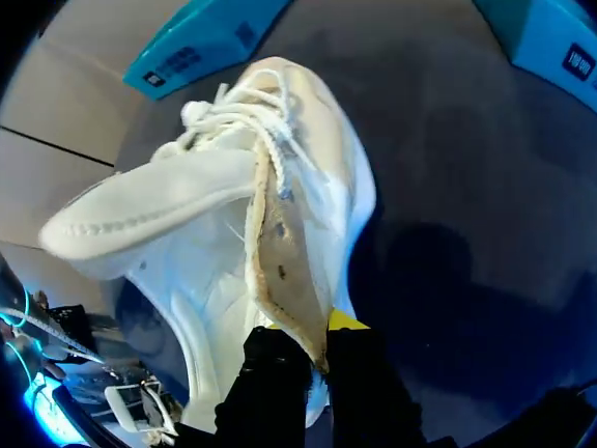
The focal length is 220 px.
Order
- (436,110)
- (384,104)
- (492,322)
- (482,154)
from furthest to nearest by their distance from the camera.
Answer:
1. (384,104)
2. (436,110)
3. (482,154)
4. (492,322)

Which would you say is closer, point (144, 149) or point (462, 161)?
point (462, 161)

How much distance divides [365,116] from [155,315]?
0.43 meters

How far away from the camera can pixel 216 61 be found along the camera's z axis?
30.0cm

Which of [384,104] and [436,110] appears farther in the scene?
[384,104]

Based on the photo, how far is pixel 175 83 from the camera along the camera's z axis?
0.37 meters

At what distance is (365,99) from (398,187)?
0.345ft

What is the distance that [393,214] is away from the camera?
0.559 ft

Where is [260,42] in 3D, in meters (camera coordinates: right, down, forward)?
(-0.081, -0.337, 0.297)

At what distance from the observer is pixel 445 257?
0.15 m

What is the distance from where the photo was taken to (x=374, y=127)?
188 millimetres

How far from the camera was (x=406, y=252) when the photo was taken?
16.1cm

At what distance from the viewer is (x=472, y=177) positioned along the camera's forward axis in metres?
0.14

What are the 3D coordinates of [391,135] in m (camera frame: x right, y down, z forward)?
(0.085, -0.084, 0.180)

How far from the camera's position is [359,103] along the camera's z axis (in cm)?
19.8

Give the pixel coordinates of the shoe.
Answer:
[221,204]

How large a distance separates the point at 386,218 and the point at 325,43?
26.7cm

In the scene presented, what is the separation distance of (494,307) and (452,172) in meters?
0.13
